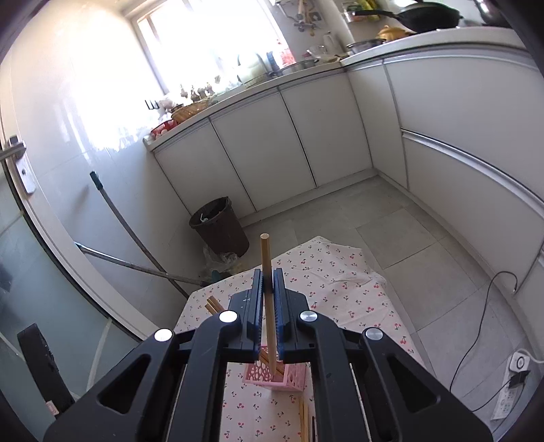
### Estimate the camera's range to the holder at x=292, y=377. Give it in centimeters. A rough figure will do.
27

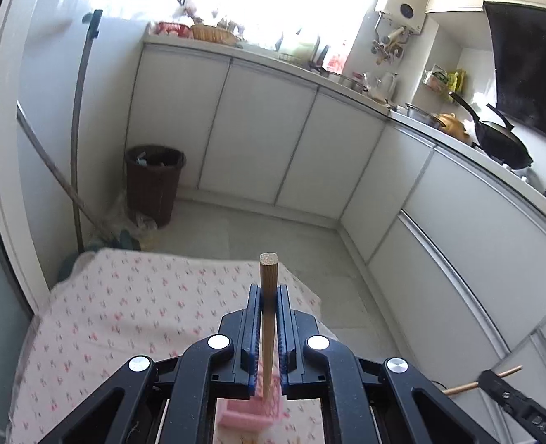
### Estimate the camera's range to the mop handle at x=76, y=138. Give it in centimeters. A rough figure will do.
44

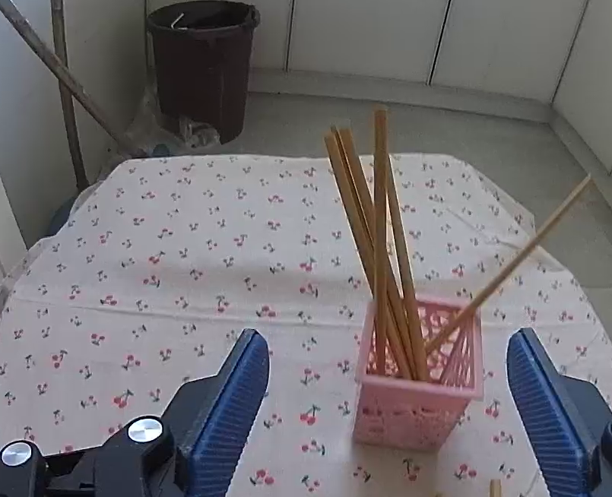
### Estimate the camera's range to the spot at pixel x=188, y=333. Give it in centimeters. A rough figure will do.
39

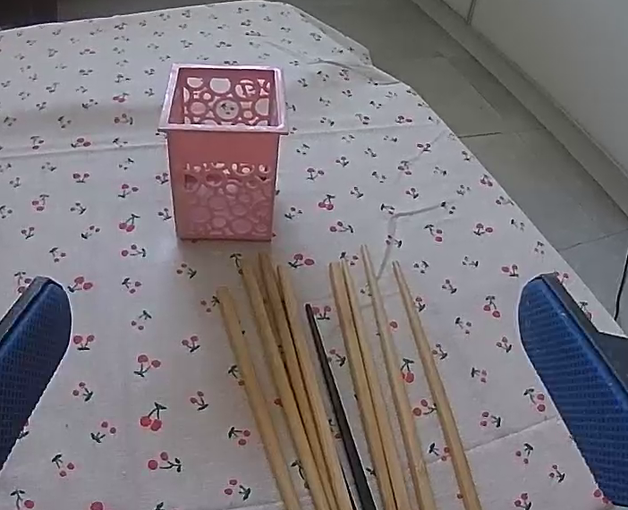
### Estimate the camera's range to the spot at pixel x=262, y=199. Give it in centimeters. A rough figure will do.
36

